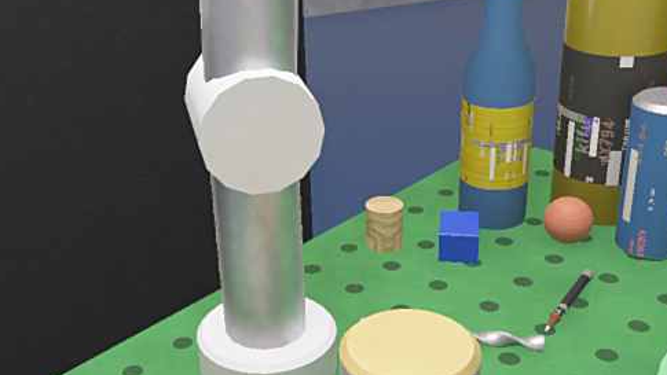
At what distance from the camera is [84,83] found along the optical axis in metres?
0.94

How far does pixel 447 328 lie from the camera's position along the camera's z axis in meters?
0.49

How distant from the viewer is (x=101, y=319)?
104.6 centimetres

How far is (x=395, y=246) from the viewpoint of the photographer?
2.597 feet

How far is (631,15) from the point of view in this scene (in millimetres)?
743

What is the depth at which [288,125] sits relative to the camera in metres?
0.53

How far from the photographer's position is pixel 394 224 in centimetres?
78.2
